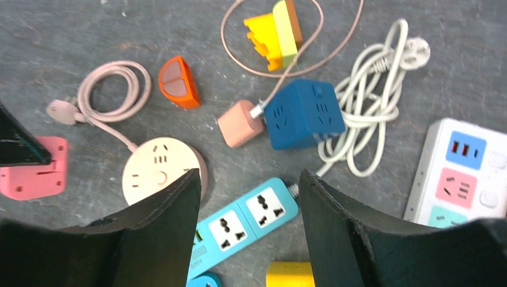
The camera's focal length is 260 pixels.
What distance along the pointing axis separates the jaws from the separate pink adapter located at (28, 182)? 5.5 centimeters.
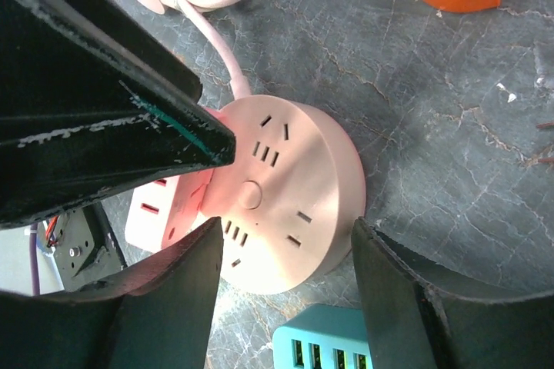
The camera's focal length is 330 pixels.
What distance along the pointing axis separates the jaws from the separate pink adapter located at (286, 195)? 1.0 centimeters.
